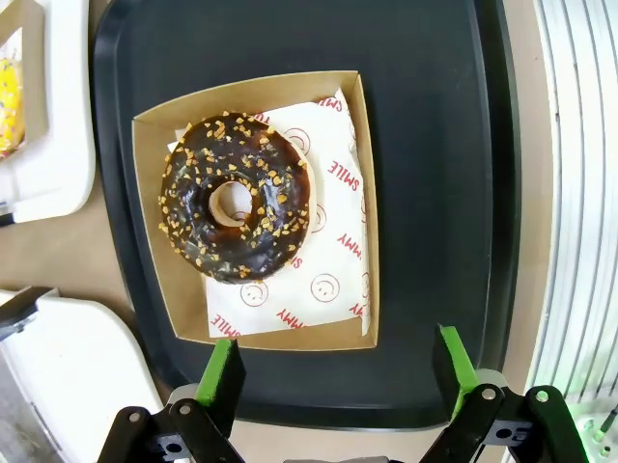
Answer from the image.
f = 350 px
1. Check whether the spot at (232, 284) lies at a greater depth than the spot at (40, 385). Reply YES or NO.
NO.
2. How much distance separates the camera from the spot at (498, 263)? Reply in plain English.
19.2 centimetres, roughly.
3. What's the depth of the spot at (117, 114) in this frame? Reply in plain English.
Depth: 21.8 centimetres.
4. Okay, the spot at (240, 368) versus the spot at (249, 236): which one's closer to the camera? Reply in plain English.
The spot at (240, 368), by the look of it.
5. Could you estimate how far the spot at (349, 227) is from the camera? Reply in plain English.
Looks like 19.6 centimetres.
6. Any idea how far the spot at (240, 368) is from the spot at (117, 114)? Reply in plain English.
Close to 20.0 centimetres.
